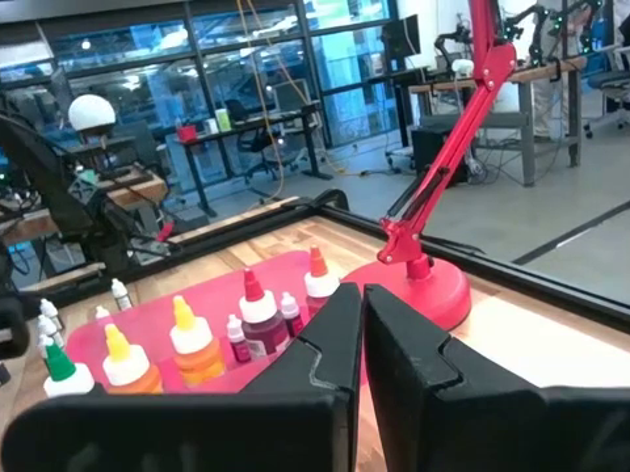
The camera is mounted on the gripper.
Q1. The spot at pixel (540, 33) vs the spot at pixel (127, 116): is the first one farther from the camera? True or false?
A1. False.

Q2. Which one is closer to the lens, the spot at pixel (197, 334) or the spot at pixel (337, 152), in this image? Use a full sentence.
A2. Comparing how far the spot at pixel (197, 334) and the spot at pixel (337, 152) are from the camera, the nearer is the spot at pixel (197, 334).

Q3. What is the true 3D distance from the spot at pixel (540, 33) to the spot at pixel (127, 116)? Use a full sentence.
A3. The spot at pixel (540, 33) and the spot at pixel (127, 116) sit about 3.48 m from each other.

Q4. Give me the range from the camera to the spot at pixel (205, 54). Use a full sentence.
A4. The photo places the spot at pixel (205, 54) at a depth of 4.07 m.

Q5. Where along the depth axis is the spot at pixel (135, 445), counting from the camera? Use a full sentence.
A5. In this image, the depth of the spot at pixel (135, 445) is roughly 0.03 m.

